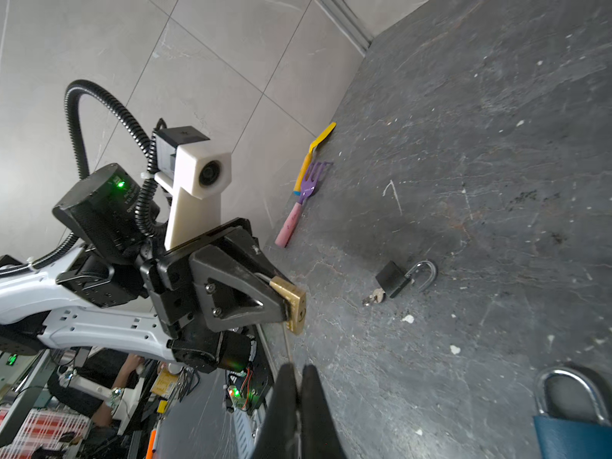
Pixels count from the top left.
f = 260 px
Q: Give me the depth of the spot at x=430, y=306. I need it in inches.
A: 10.3 in
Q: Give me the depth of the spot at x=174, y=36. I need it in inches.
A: 23.4 in
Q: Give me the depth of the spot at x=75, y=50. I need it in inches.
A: 21.1 in
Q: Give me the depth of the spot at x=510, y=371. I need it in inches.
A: 7.6 in
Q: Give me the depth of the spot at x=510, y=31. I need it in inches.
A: 12.8 in
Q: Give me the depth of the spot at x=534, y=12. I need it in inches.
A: 12.1 in
